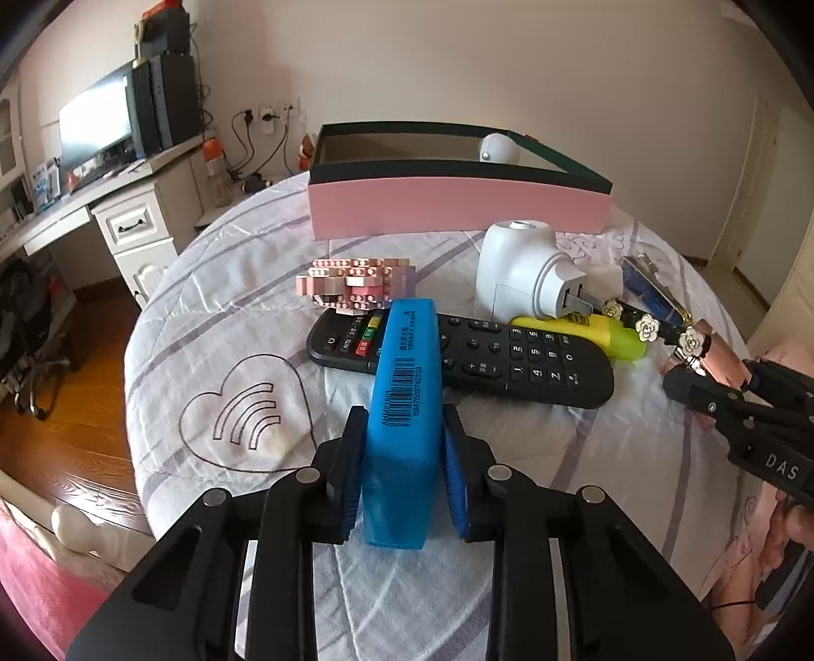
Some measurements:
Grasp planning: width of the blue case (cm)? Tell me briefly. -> About 2.4 cm across.
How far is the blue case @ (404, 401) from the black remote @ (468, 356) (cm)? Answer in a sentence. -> I'd say 4.4 cm.
